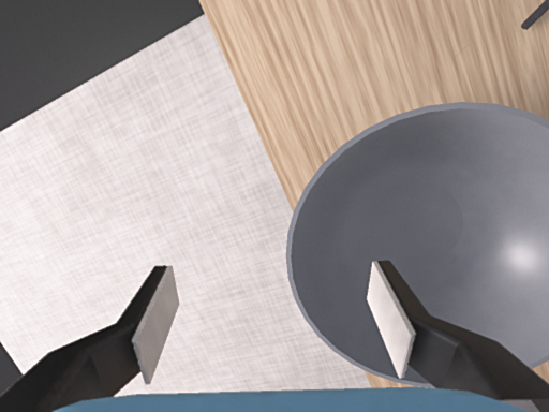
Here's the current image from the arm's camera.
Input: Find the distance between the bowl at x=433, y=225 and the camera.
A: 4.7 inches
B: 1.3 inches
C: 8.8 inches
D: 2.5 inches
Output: C
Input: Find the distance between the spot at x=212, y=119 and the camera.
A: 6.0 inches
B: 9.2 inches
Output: B
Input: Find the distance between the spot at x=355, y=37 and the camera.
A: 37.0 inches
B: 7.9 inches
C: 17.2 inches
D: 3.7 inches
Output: B
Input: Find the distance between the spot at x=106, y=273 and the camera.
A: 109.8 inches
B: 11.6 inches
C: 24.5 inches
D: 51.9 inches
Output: B
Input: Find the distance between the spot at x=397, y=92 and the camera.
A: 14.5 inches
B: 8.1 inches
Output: B
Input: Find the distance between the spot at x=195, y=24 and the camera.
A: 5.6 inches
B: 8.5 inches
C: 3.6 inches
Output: B
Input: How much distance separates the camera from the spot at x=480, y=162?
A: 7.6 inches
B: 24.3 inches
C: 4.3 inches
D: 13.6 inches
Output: A
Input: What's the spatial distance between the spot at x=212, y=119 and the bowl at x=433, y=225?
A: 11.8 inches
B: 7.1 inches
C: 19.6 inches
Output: B
